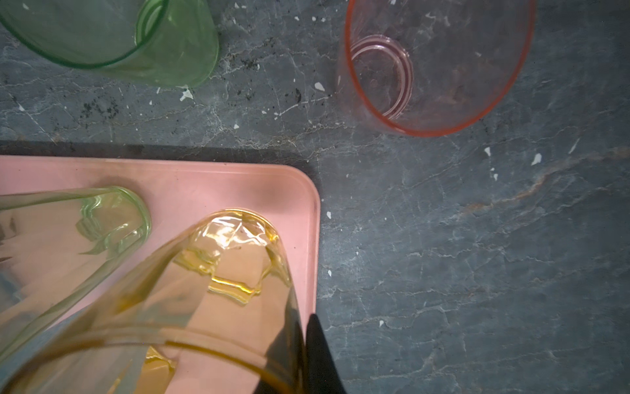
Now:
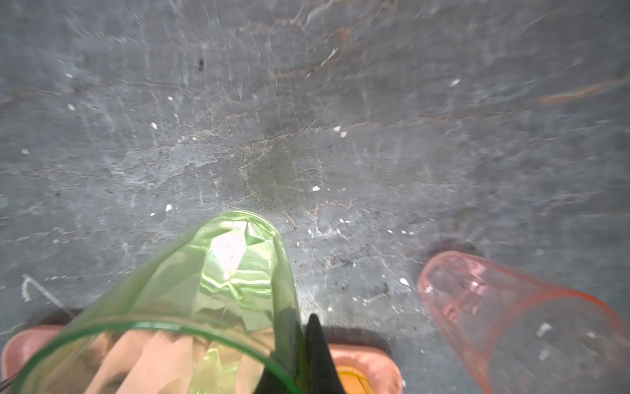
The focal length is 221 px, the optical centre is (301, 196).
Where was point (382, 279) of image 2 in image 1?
[293, 84]
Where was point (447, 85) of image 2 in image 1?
out of view
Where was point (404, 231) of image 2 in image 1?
[314, 18]
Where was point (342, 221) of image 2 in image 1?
[237, 6]
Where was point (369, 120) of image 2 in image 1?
out of view
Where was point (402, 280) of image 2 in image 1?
[316, 84]
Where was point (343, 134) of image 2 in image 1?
out of view
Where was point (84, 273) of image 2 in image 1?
out of view
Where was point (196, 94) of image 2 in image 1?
out of view
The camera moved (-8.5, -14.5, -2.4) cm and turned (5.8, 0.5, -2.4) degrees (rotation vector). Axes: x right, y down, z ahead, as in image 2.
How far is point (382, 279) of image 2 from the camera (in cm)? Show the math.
In image 1: (293, 84)
Lens distortion: small, but non-square pixels can throw off triangulation
Depth by eye ≈ 21.6 cm
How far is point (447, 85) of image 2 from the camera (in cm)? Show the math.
In image 1: out of view, so can't triangulate
Depth by eye ≈ 19.5 cm
